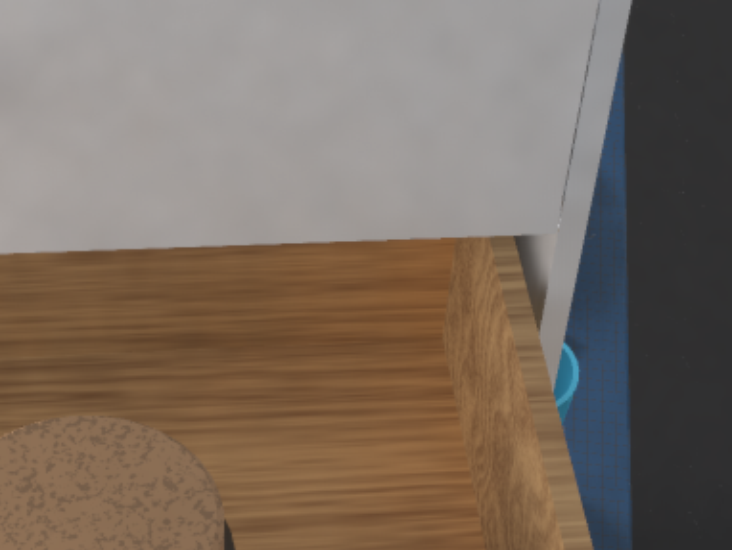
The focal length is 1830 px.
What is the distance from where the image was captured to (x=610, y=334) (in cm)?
107.7

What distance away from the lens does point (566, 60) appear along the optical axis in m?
0.49

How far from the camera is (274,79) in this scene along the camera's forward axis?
1.602 ft

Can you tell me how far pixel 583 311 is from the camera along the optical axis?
1089mm

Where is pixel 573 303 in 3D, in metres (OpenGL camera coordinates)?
(0.124, -0.017, -1.094)

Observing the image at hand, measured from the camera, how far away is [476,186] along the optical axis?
52.3 centimetres

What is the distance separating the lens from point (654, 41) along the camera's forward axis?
2547 millimetres

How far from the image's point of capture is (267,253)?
64.4 centimetres

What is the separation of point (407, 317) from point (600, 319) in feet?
1.41

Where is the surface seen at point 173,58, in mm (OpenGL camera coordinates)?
(-50, 56, -480)

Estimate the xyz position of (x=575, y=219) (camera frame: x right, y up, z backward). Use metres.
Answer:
(0.063, 0.017, -0.553)

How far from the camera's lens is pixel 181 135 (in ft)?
1.63

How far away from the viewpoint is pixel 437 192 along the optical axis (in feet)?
1.72
